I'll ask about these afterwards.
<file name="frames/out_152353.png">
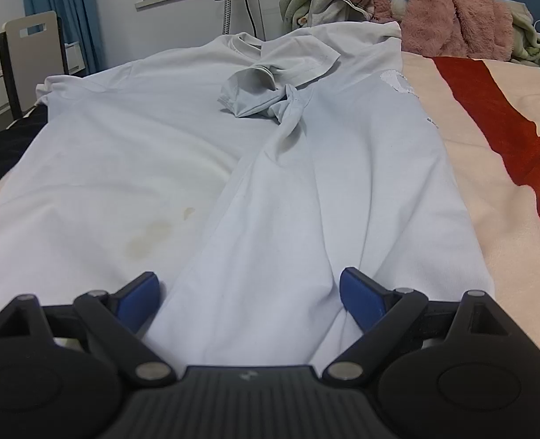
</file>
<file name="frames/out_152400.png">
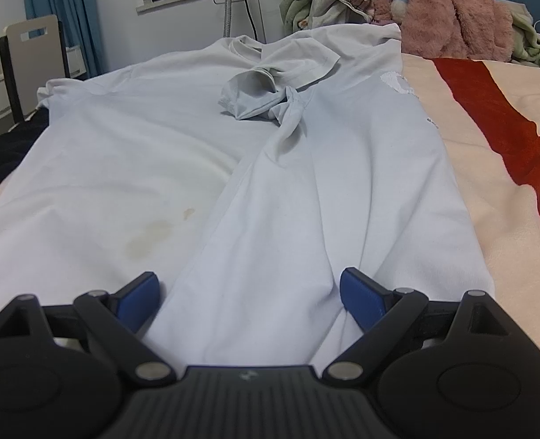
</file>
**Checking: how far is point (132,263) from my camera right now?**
16.2 cm

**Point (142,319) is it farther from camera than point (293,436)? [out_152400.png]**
yes

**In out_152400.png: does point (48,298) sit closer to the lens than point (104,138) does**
yes

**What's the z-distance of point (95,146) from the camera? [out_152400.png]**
26.6 cm

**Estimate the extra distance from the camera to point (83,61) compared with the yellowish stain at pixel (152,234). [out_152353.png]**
120.2 cm

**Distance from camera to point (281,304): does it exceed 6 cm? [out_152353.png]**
yes

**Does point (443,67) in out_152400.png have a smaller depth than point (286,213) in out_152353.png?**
no

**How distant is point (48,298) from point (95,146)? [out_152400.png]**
17.6 cm

